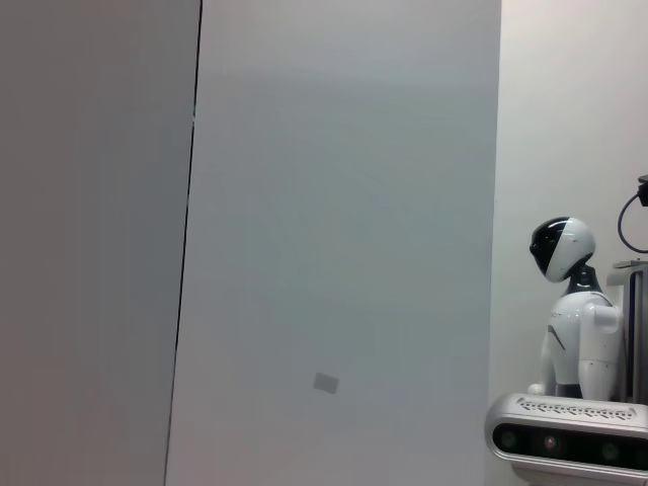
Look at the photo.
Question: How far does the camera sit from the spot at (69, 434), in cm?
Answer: About 56 cm

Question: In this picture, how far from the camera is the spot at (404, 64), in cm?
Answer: About 82 cm

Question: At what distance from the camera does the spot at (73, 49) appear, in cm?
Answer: About 55 cm

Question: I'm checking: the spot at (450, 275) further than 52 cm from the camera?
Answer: Yep

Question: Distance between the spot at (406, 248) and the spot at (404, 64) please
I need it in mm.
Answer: About 246 mm

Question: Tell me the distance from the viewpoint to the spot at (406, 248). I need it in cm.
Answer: About 79 cm

